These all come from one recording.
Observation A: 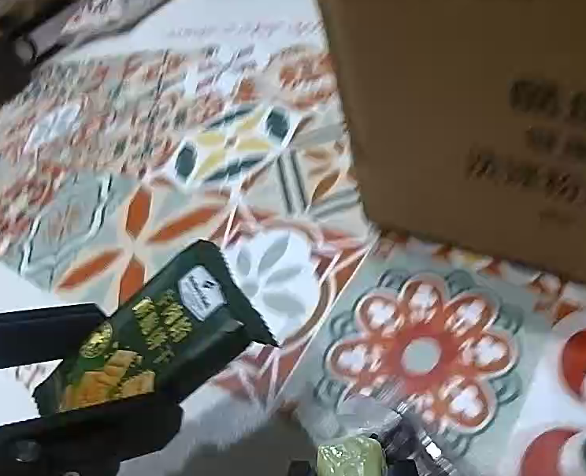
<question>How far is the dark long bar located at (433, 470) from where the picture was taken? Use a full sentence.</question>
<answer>Looking through the camera, the dark long bar located at (433, 470) is about 138 millimeters away.</answer>
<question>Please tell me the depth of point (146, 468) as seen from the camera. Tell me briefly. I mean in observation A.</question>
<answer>The camera is separated from point (146, 468) by 185 millimeters.</answer>
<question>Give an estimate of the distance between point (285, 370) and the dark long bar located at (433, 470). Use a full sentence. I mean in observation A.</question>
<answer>As the crow flies, point (285, 370) to the dark long bar located at (433, 470) is 80 millimeters.</answer>
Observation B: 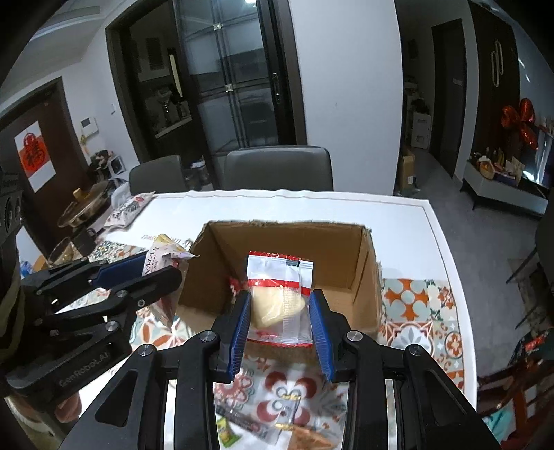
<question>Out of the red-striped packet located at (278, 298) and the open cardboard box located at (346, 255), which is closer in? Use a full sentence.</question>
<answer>In this photo, of the red-striped packet located at (278, 298) and the open cardboard box located at (346, 255), the one closer to the camera is the red-striped packet.</answer>
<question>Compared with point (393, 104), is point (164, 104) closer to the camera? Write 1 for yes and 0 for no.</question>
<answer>0</answer>
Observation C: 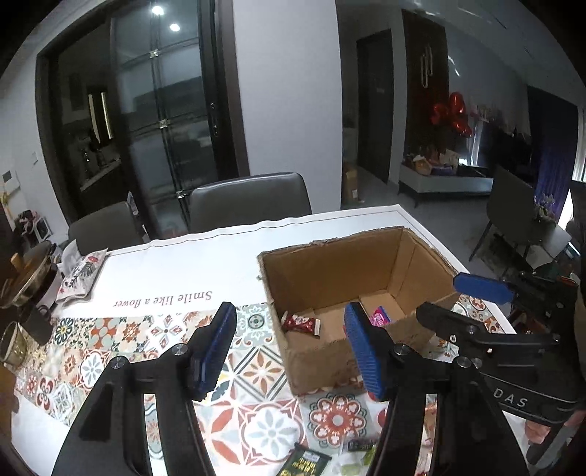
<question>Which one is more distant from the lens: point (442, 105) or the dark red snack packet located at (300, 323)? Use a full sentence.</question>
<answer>Of point (442, 105) and the dark red snack packet located at (300, 323), the more distant from the viewpoint is point (442, 105).</answer>
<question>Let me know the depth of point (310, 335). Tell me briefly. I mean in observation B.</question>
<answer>The photo places point (310, 335) at a depth of 112 millimeters.</answer>
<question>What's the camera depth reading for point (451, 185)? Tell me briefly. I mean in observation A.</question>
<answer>Point (451, 185) is at a depth of 186 millimeters.</answer>
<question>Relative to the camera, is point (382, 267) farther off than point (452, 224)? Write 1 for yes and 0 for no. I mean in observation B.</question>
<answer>0</answer>
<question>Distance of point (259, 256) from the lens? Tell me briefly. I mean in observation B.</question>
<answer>The distance between the lens and point (259, 256) is 133 millimeters.</answer>
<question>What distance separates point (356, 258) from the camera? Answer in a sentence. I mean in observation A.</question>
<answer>The distance from the camera to point (356, 258) comes out to 231 millimeters.</answer>
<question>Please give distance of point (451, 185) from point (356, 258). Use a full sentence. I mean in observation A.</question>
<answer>Measured point to point, point (451, 185) and point (356, 258) are 63 millimeters apart.</answer>
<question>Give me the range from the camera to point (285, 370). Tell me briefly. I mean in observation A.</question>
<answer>Point (285, 370) lies at roughly 199 millimeters from the camera.</answer>
